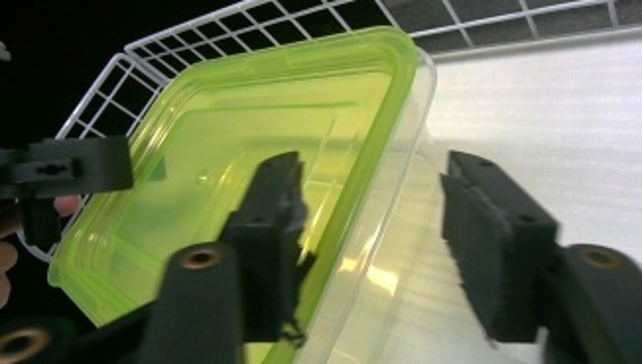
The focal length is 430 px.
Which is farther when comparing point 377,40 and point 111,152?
point 111,152

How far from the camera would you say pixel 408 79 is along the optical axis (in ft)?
0.31

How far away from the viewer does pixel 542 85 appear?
0.14m

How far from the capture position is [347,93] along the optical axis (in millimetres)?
137

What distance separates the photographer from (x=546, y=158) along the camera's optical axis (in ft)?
0.41

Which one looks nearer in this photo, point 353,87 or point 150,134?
point 353,87

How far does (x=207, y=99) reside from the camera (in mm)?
200

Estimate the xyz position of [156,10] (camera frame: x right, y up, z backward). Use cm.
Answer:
(-43.5, 45.6, -113.0)

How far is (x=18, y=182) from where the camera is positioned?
177 millimetres

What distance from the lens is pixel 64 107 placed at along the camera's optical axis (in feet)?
3.26

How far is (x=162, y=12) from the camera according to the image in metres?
1.14

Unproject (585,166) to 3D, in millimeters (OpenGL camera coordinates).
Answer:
(75, 5, -118)

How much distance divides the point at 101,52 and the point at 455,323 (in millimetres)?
1143

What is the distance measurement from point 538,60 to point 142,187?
17.2 centimetres

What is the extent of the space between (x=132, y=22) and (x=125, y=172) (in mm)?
1070

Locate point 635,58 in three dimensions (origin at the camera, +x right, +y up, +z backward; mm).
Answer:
(95, 38, -124)

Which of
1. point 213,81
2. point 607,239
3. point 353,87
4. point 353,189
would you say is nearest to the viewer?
point 353,189

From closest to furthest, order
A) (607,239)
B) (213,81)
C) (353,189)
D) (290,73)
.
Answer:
(353,189)
(607,239)
(290,73)
(213,81)

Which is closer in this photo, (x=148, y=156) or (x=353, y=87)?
(x=353, y=87)

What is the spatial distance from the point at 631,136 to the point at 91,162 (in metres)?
0.19

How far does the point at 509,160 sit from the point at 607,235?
36mm

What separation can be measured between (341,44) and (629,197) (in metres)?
0.09

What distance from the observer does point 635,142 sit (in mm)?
114
